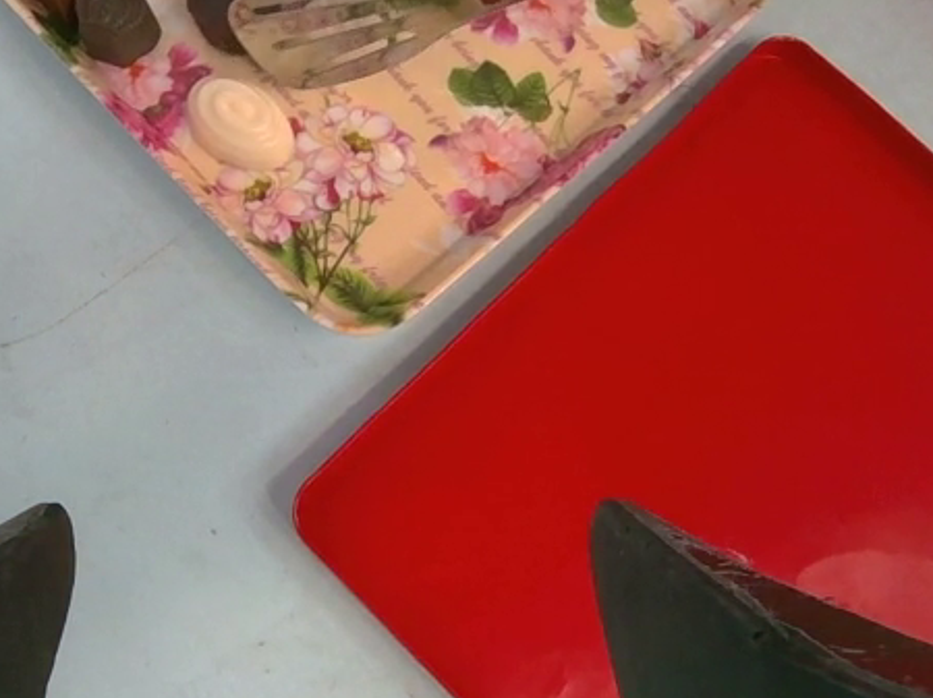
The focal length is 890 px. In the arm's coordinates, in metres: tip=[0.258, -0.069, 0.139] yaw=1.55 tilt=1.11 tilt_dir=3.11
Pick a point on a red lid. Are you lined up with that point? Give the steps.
Red lid: pixel (786, 390)
Going straight down, the gripper lands at: (327, 561)
Offset right in the image ~ 0.152 m
Offset up in the image ~ 0.056 m
Image right, in the arm's axes = (cos(yaw), sin(yaw)) = (cos(1.55), sin(1.55)) = (0.021, 1.000)
Image up, in the arm's axes = (-sin(yaw), cos(yaw)) = (-1.000, 0.021)
Move = offset right * image right + offset up * image up = 0.152 * (0.021, 1.000) + 0.056 * (-1.000, 0.021) = (-0.053, 0.153) m
Goal = tip + move = (0.258, -0.069) + (-0.053, 0.153) = (0.205, 0.084) m
Distance to move = sqrt((-0.053)**2 + 0.153**2) = 0.162 m
Lined up (within 0.02 m)? 0.162 >= 0.02, so no
